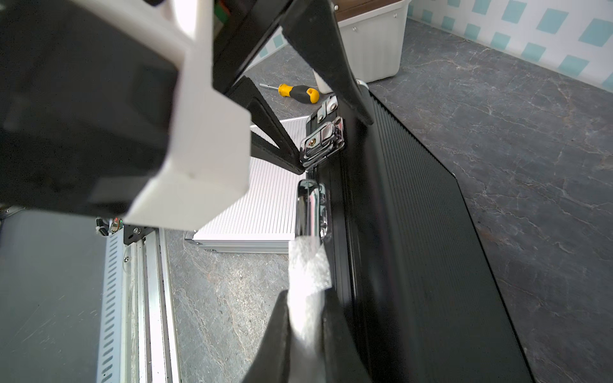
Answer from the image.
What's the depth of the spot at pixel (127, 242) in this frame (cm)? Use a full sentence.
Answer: Looking through the camera, the spot at pixel (127, 242) is about 42.0 cm away.
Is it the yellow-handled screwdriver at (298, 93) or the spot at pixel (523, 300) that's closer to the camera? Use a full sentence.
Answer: Out of the yellow-handled screwdriver at (298, 93) and the spot at pixel (523, 300), closest to the camera is the spot at pixel (523, 300).
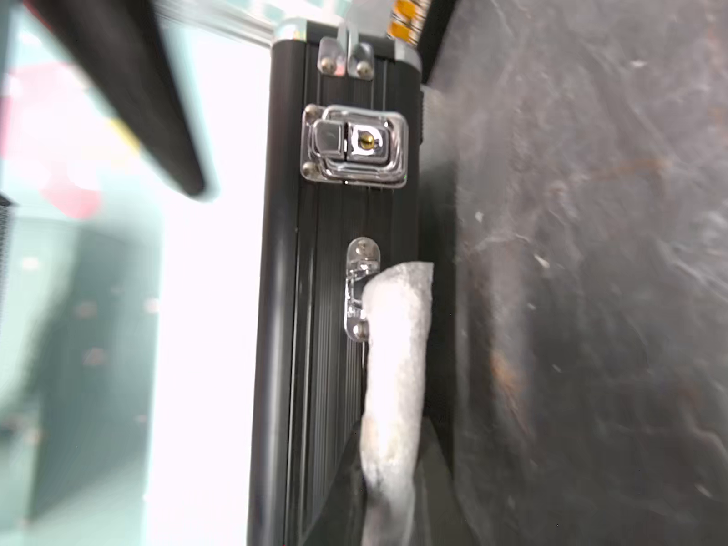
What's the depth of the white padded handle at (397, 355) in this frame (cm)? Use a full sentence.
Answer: Looking through the camera, the white padded handle at (397, 355) is about 8.0 cm away.
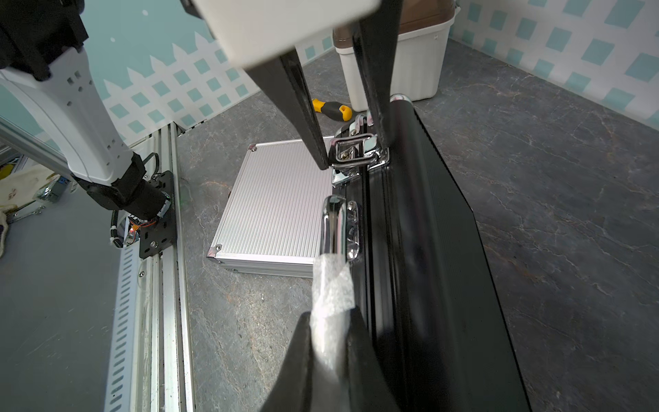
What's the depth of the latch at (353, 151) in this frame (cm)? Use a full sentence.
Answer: Looking through the camera, the latch at (353, 151) is about 15.5 cm away.
